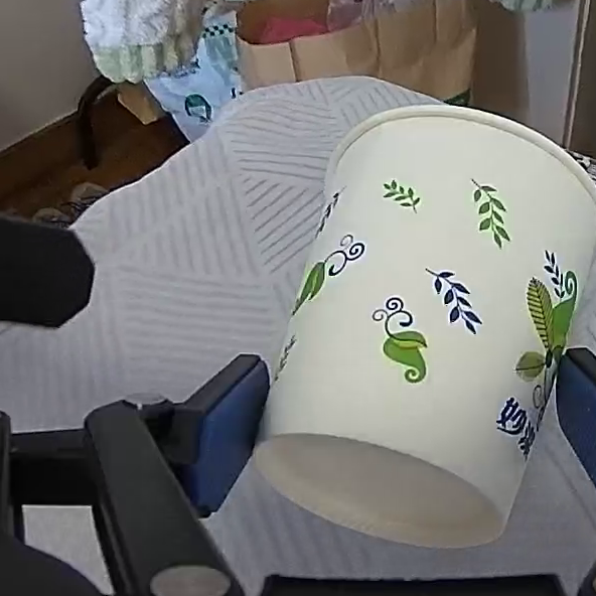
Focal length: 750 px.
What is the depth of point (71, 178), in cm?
137.7
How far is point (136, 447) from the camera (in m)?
0.082
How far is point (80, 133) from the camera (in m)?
1.375
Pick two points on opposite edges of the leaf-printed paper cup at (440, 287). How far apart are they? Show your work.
True span ≈ 8.1 cm
Edges: (370, 536), (489, 115)
Span in pixels = √((489 - 370)² + (536 - 115)²) = 437 px
